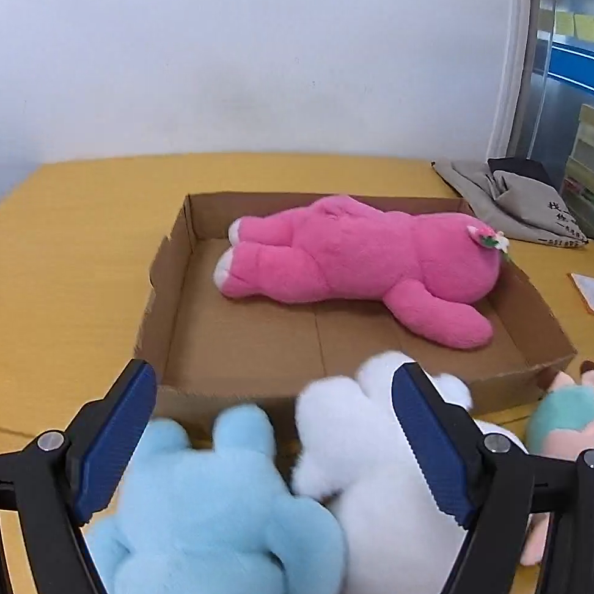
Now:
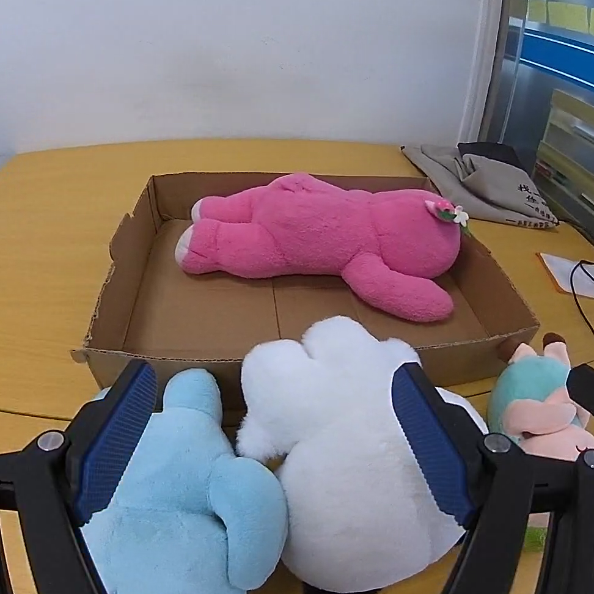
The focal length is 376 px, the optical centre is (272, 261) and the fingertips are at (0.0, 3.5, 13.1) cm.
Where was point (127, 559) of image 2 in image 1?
out of view
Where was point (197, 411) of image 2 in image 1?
[253, 451]
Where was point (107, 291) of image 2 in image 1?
[148, 319]
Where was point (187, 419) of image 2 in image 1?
[244, 460]
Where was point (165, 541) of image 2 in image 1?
[225, 583]
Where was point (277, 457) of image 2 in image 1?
[332, 494]
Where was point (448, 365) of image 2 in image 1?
[492, 395]
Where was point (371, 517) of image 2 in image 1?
[424, 550]
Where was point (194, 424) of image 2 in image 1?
[250, 465]
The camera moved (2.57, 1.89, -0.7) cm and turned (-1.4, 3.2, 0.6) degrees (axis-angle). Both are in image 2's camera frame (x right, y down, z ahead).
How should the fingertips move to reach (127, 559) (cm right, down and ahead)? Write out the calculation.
Same point in image 1: out of view, so can't triangulate
Depth ≈ 14.1 cm
Right of the camera ≈ -7.7 cm
Down from the camera ≈ 15.8 cm
From the fingertips = (right, down, depth) − fingertips = (-7.7, 15.8, 14.1) − (0.0, 3.5, 13.1) = (-7.7, 12.3, 1.0) cm
Would the fingertips close on that exact spot? no
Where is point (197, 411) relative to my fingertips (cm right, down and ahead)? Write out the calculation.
Same point in image 1: (253, 451)
Lens distortion: too large to triangulate
Depth ≈ 23.4 cm
Right of the camera ≈ -5.0 cm
Down from the camera ≈ 10.0 cm
From the fingertips = (right, down, depth) − fingertips = (-5.0, 10.0, 23.4) − (0.0, 3.5, 13.1) = (-5.0, 6.5, 10.3) cm
Would the fingertips close on that exact spot? no
